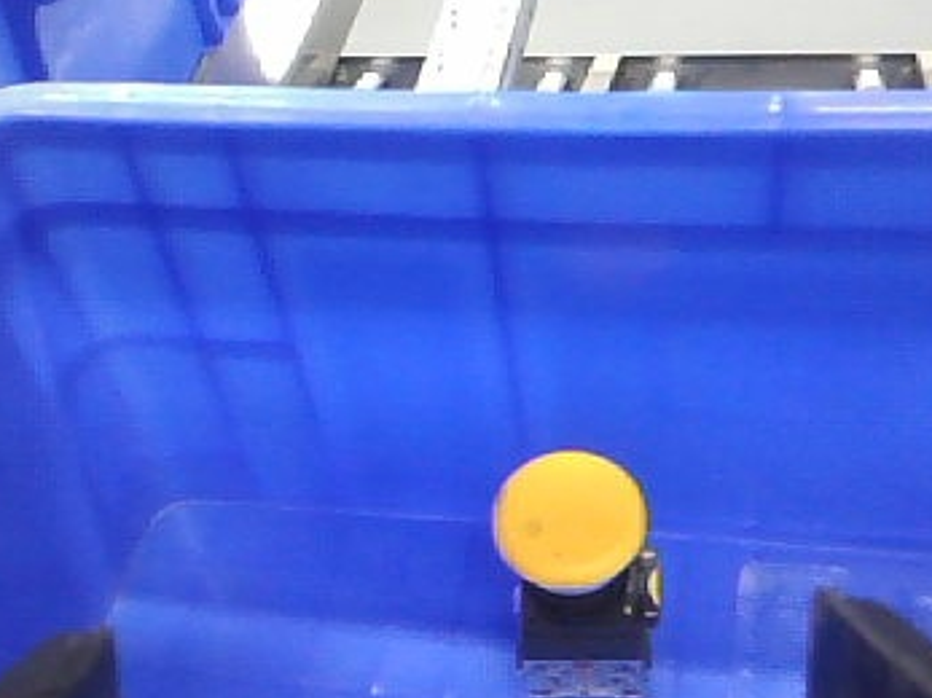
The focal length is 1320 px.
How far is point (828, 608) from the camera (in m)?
0.11
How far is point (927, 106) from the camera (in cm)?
29.1
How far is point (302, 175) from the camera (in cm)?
33.1
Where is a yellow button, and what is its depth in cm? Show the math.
Location: (570, 516)
Edge pixels: (495, 522), (648, 522)
Size in the image = 648 − 495 = 153 px
Real size ≈ 3.8 cm
Distance from the camera = focal length × real size / size in the image = 1320 × 3.8 / 153 = 32.8 cm
